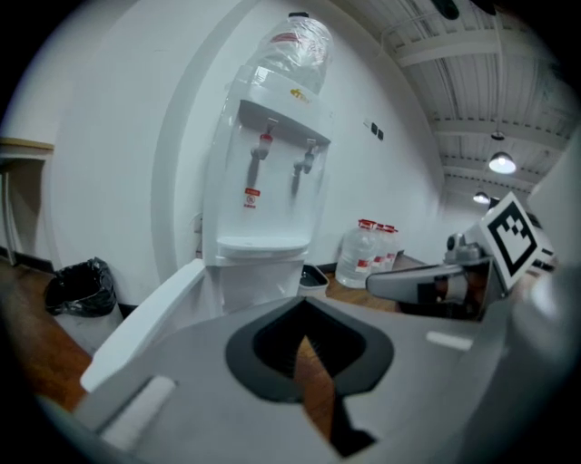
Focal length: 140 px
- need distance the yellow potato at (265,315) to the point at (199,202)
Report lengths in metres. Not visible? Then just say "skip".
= skip
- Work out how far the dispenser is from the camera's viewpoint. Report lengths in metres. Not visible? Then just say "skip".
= 0.307
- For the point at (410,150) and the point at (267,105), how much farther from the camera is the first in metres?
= 1.191
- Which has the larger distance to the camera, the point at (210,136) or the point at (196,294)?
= point at (210,136)
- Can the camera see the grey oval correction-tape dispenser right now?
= No
